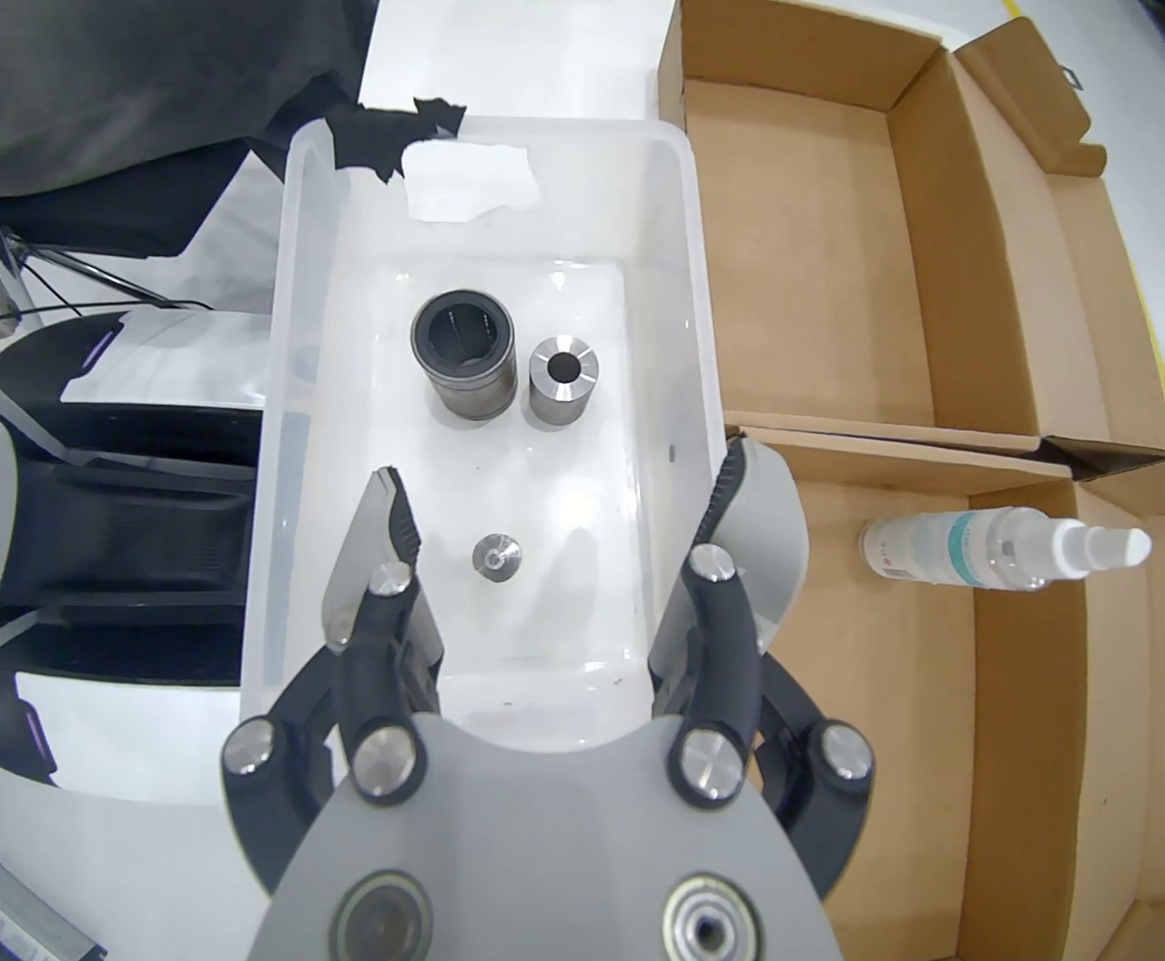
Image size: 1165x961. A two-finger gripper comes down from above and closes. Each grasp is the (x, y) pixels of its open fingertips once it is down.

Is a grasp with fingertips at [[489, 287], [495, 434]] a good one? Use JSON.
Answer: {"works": true}

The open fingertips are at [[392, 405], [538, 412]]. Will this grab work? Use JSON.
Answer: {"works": false, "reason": "slips"}

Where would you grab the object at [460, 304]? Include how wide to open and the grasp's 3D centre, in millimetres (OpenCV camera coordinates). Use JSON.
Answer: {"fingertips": [[405, 405], [532, 313]], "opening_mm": 89, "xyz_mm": [-57, -60, 245]}

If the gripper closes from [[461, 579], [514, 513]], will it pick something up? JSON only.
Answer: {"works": true}

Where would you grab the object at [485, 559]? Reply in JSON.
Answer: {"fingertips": [[463, 532], [540, 578]]}

